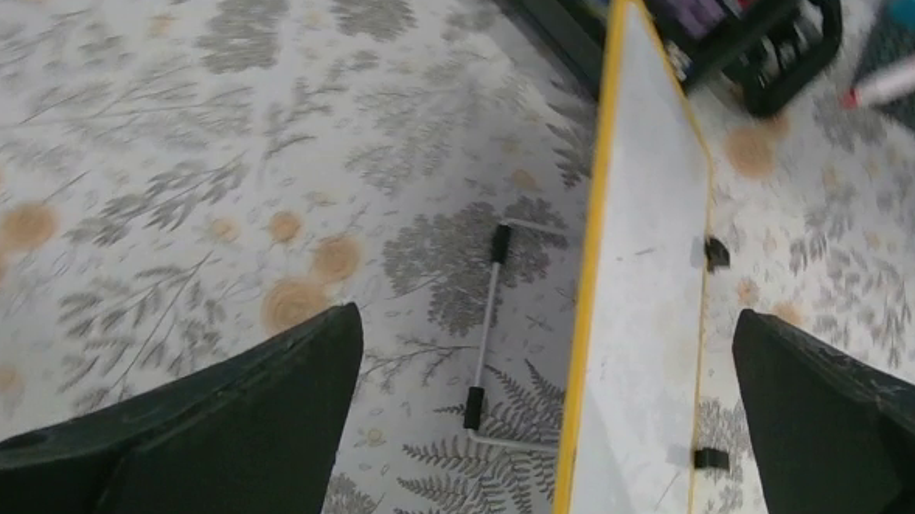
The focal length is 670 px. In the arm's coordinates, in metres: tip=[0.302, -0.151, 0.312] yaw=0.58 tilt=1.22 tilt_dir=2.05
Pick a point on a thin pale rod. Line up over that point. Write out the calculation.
Thin pale rod: at (488, 317)
Going straight down, the gripper lands at: (424, 425)
Offset right in the image ≈ 0.037 m
Offset up in the image ≈ 0.070 m
Image right, in the arm's axes = (cos(yaw), sin(yaw)) = (cos(0.58), sin(0.58)) = (0.836, 0.548)
Image up, in the arm's axes = (-sin(yaw), cos(yaw)) = (-0.548, 0.836)
Move = offset right * image right + offset up * image up = 0.037 * (0.836, 0.548) + 0.070 * (-0.548, 0.836) = (-0.007, 0.079) m
Goal = tip + move = (0.302, -0.151) + (-0.007, 0.079) = (0.295, -0.072) m
Distance to move = sqrt((-0.007)^2 + 0.079^2) = 0.079 m
Lined up to begin with (within 0.02 m)? 0.079 >= 0.02, so no
